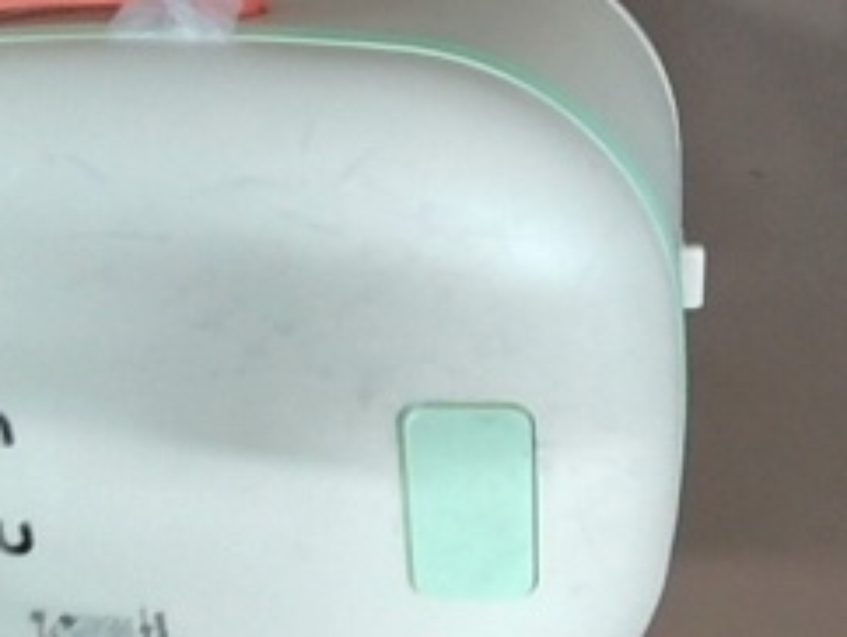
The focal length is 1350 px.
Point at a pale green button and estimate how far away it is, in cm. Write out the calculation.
Location: (463, 453)
Edge pixels: (406, 504), (532, 501)
Size in pixels = sqrt((532 - 406)^2 + (504 - 501)^2) = 126 px
Actual size ≈ 2.4 cm
Depth = focal length * actual size / size in pixels = 1350 * 2.4 / 126 = 25.7 cm
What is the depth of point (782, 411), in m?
0.456
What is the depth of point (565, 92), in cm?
27.1
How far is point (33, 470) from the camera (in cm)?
26.5
